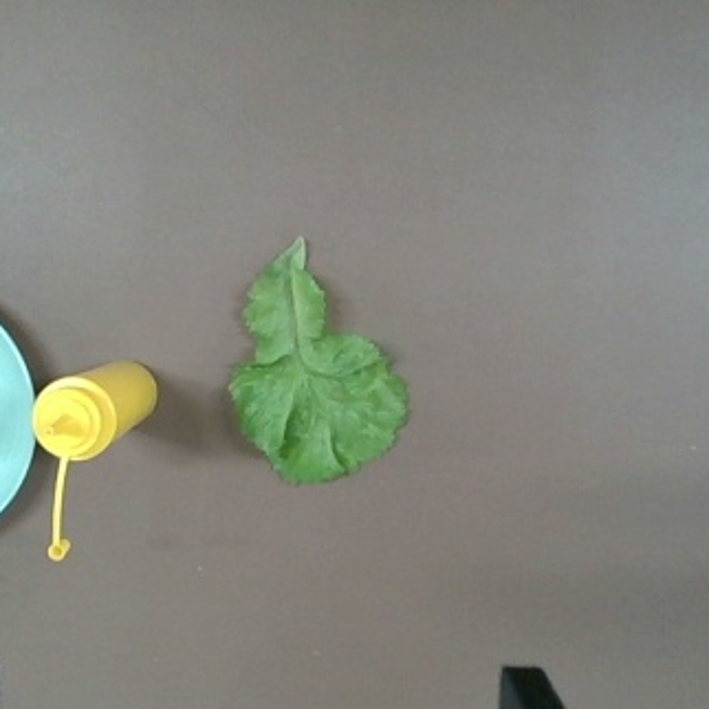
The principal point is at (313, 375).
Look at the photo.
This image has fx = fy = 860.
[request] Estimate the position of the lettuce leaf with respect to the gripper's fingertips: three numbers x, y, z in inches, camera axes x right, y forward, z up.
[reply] (0.6, 17.3, 1.8)
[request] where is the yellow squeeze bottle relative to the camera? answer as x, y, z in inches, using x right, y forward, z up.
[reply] (-4.9, 18.4, -0.7)
